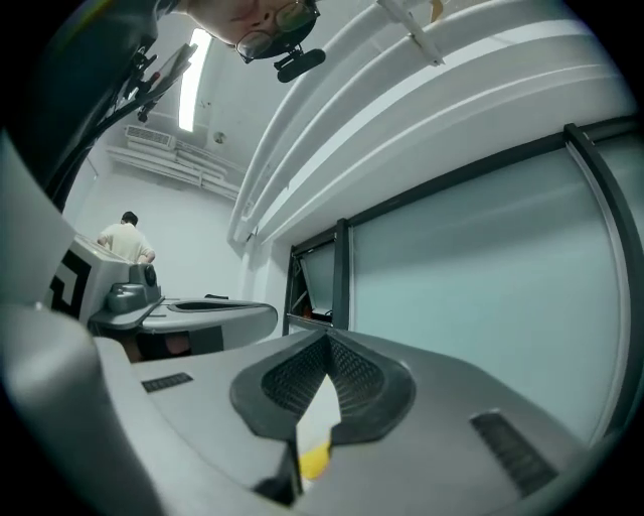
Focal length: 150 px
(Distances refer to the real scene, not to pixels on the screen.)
Measure how far pixel x=249, y=138 and pixel x=268, y=259 are from each other. I'd say 177 cm.
I need the actual distance from pixel x=301, y=244 to pixel x=426, y=169, not the on-screen one. About 141 cm, straight-line.
Camera-to-pixel x=268, y=259 range? 182 cm.
Determine whether pixel x=426, y=169 is positioned farther from the camera than pixel x=205, y=286. no
